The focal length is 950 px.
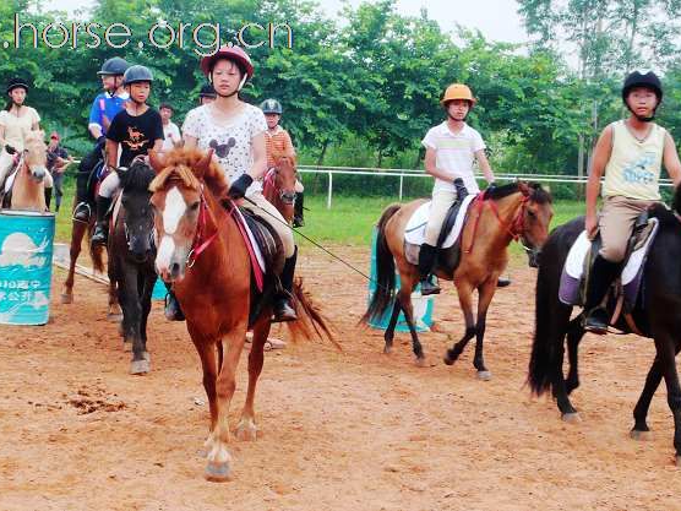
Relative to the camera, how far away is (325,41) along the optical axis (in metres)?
31.2

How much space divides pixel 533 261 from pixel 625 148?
2131mm

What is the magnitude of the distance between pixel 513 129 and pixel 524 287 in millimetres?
18627

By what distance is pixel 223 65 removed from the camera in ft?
20.5

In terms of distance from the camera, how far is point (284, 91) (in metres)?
29.4

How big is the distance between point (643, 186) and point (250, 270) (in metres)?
2.87

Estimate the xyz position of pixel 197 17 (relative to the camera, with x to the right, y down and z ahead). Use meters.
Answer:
(-4.41, -7.34, 29.46)

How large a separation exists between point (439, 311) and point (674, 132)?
2574 centimetres

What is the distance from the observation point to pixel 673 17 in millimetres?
39299

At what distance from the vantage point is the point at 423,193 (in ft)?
97.1

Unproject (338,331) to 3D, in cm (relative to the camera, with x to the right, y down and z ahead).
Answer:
(-2, 82, 1032)

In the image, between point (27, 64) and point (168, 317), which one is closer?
point (168, 317)

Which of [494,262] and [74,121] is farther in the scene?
[74,121]

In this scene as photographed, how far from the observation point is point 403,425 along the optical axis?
6722mm

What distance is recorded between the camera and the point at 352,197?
94.9 feet

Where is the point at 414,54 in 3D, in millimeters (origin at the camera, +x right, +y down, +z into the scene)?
(2434, -6593, 31142)

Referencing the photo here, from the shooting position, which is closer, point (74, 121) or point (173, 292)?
point (173, 292)

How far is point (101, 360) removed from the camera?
8.50 meters

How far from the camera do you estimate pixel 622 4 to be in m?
38.7

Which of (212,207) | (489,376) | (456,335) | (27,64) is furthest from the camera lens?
(27,64)

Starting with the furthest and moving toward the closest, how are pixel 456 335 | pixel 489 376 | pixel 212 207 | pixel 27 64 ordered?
1. pixel 27 64
2. pixel 456 335
3. pixel 489 376
4. pixel 212 207

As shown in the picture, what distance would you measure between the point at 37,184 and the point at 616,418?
7.66 metres

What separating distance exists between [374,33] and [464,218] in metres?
23.0
